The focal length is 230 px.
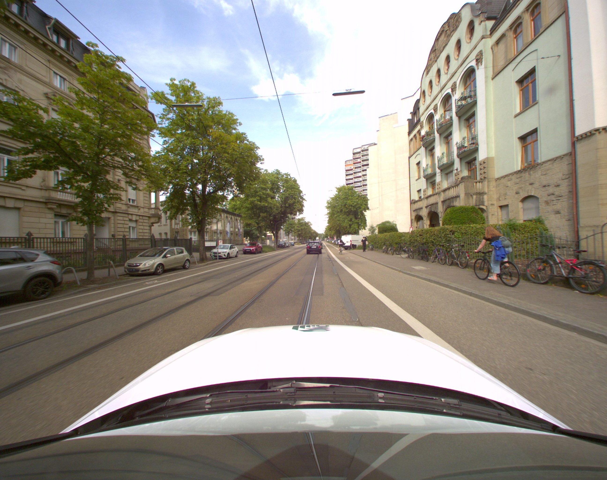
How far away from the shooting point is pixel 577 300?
15.7 feet

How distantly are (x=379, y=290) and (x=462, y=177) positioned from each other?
14.3 metres

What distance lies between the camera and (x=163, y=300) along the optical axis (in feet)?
20.9

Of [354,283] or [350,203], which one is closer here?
[354,283]

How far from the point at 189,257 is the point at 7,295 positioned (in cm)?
856

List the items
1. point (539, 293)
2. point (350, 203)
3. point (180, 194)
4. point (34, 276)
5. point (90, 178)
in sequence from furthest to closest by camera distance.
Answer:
point (350, 203)
point (180, 194)
point (90, 178)
point (34, 276)
point (539, 293)

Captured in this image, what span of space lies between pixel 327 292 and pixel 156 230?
44128mm

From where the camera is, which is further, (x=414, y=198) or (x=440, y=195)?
(x=414, y=198)

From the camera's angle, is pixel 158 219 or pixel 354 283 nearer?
pixel 354 283

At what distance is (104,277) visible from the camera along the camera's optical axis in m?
11.5

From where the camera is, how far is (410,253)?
15692 mm

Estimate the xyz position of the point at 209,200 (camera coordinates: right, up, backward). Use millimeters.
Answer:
(-8071, 3118, -18712)

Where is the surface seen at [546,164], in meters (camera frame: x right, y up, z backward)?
(12.87, 3.93, -12.25)

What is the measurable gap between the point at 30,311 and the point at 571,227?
68.9 feet

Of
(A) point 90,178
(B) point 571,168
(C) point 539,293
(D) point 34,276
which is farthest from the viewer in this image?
(B) point 571,168

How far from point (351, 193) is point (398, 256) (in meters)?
31.1

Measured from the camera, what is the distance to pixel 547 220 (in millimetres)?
12276

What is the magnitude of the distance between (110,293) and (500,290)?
1200 centimetres

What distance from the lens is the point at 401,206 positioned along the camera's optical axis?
36885 mm

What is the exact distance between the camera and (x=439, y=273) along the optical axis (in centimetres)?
902

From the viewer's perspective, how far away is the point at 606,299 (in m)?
4.77

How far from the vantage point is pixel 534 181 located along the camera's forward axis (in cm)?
1296

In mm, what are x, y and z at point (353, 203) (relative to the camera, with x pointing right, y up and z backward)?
(8837, 6749, -43722)
